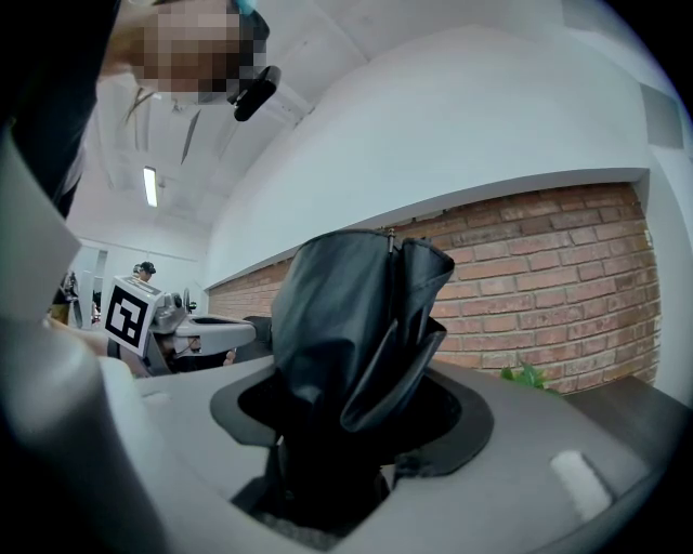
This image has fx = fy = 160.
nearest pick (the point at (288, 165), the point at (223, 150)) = The point at (288, 165)
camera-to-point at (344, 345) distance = 7 centimeters
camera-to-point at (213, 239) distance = 274 centimeters
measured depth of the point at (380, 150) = 57 centimeters
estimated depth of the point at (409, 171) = 48 centimeters
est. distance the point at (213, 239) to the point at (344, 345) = 393 centimeters
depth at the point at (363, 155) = 62 centimeters
